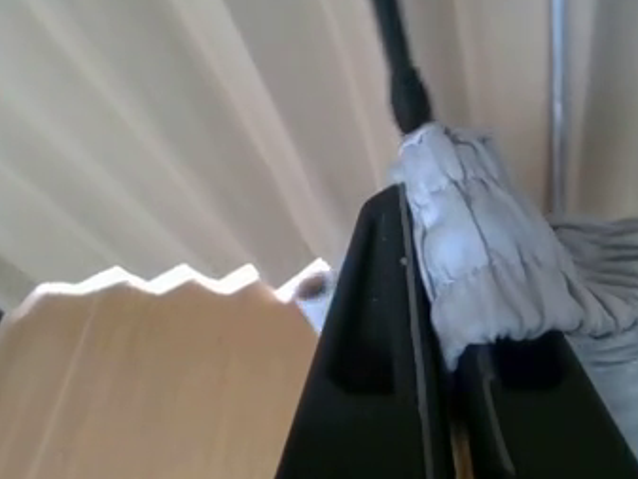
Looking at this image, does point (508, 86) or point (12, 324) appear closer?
point (508, 86)

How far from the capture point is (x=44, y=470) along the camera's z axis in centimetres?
143.0

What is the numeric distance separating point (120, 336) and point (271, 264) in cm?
44.6

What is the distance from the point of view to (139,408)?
1.433 m

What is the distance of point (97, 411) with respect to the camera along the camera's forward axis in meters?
1.463

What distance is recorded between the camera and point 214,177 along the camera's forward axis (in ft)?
3.759

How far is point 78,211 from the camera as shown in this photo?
1.315 metres

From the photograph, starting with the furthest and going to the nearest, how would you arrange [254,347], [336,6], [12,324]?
1. [12,324]
2. [254,347]
3. [336,6]

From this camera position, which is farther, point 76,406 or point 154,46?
point 76,406

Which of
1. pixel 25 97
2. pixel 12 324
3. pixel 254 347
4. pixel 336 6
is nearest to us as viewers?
pixel 336 6

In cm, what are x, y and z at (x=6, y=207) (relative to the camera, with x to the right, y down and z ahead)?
(-63.4, -6.7, 133.6)

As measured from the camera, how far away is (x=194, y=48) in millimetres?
907

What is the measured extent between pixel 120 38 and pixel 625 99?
69.4 centimetres

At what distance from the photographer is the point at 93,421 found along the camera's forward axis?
1455mm

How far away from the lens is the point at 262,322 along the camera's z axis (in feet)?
4.727

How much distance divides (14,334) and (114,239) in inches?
19.29

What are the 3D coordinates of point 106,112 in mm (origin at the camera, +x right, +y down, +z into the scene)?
(-337, -204, 1032)

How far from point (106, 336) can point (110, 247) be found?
263 millimetres

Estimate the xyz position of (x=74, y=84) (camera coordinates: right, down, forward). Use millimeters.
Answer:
(-369, -237, 983)

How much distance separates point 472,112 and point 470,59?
0.354ft

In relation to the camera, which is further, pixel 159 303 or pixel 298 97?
pixel 159 303

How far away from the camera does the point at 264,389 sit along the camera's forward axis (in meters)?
1.354

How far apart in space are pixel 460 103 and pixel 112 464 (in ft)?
3.450
